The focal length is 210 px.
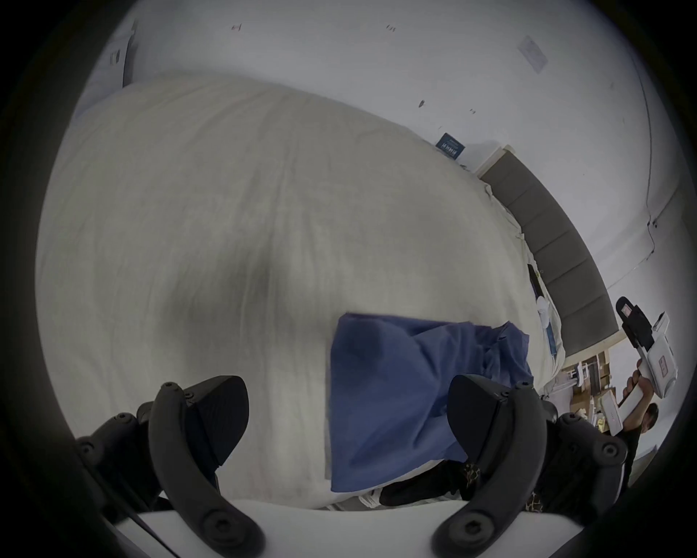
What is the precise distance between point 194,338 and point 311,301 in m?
0.117

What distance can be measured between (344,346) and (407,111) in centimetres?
115.4

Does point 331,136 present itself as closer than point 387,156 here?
Yes

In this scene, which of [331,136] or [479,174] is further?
[479,174]

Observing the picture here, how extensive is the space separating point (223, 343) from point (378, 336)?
0.474 feet

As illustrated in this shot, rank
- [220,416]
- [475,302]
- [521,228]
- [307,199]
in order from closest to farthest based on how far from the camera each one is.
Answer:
1. [220,416]
2. [307,199]
3. [475,302]
4. [521,228]

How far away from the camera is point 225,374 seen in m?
0.137

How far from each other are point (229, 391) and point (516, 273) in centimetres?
78.5

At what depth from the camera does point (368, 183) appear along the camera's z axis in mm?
357

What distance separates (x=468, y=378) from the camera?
0.079 m

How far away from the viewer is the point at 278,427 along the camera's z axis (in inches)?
5.31

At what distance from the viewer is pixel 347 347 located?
0.632ft

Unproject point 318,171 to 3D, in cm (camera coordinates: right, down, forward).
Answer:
(-5.0, -17.9, 30.9)

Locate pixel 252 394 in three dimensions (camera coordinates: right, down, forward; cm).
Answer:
(-7.9, 9.4, 14.0)

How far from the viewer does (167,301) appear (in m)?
0.137

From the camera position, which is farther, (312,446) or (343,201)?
(343,201)

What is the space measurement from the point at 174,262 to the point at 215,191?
0.358ft

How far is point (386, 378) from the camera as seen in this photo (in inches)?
7.32

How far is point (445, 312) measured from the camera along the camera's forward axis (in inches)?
11.40

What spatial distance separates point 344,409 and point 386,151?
58.8cm

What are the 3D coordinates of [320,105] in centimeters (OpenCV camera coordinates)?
(-9.9, -60.3, 53.9)

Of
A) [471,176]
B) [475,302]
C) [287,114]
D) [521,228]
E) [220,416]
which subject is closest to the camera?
[220,416]

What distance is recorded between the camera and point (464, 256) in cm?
40.0
